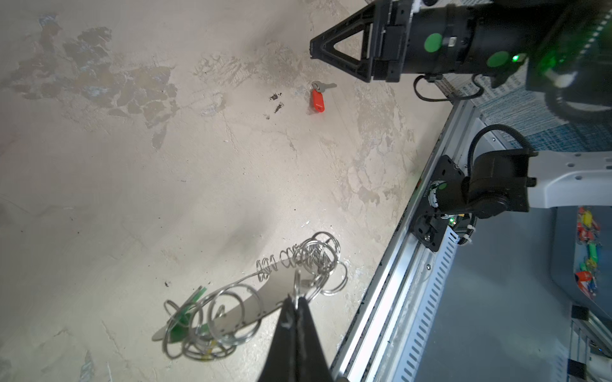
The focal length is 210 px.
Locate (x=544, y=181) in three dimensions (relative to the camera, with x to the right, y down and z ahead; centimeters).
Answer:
(33.2, -0.4, 28.3)

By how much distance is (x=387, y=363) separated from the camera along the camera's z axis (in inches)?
13.19

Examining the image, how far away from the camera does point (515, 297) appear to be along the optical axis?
0.465m

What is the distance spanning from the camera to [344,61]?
24.4 centimetres

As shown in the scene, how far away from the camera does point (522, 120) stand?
532mm

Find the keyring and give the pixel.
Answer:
(318, 101)

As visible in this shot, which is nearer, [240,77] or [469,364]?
[240,77]

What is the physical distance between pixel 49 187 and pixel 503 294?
779 millimetres

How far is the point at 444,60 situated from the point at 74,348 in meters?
0.466

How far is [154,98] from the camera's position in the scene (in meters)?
0.294

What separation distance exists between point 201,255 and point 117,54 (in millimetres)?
276

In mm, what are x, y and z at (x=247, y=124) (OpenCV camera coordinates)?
(-72, -87, 334)

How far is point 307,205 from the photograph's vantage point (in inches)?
13.44

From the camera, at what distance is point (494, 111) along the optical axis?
55.4 centimetres

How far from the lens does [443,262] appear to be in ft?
1.364

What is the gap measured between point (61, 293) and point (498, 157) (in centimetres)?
59.1

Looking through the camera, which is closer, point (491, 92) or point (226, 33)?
point (226, 33)
